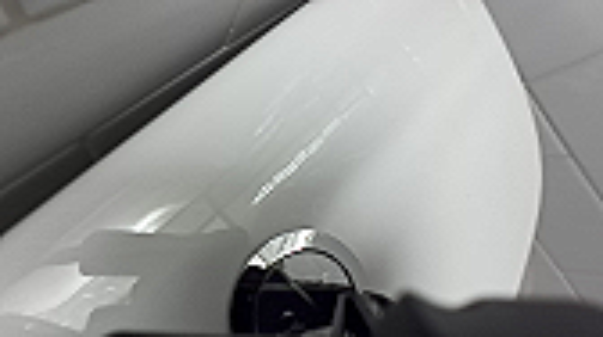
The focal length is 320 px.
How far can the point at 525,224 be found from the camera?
212mm

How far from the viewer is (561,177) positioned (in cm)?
31.5

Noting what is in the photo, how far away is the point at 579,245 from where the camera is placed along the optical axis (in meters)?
0.348

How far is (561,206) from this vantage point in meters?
0.334

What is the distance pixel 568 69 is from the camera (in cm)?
26.0

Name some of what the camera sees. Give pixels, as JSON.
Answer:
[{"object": "flush button", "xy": [296, 285]}]

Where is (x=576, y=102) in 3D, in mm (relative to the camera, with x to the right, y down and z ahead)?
(236, -64, 270)

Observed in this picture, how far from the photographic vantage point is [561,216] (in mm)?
341

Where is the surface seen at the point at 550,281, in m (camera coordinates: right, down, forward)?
(0.322, 0.132, 0.404)

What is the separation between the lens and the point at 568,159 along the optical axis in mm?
301

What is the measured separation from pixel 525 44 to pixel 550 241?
23.6cm

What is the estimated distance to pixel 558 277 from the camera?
1.294 ft
